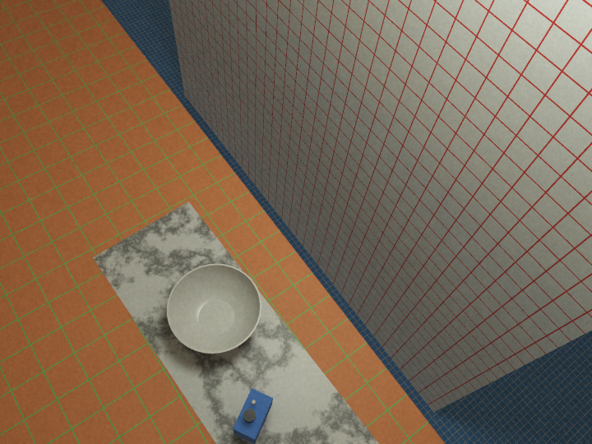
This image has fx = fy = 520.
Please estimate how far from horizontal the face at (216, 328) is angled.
0°.

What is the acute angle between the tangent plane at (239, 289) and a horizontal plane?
52°.

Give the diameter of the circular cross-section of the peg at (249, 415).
1.8 cm.

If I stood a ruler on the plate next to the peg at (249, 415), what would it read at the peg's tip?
1.2 cm.

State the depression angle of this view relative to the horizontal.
61°.

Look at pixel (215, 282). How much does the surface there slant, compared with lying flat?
51°.

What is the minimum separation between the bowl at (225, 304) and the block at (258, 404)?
7.0 cm.

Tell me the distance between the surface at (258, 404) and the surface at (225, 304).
20.1 cm.

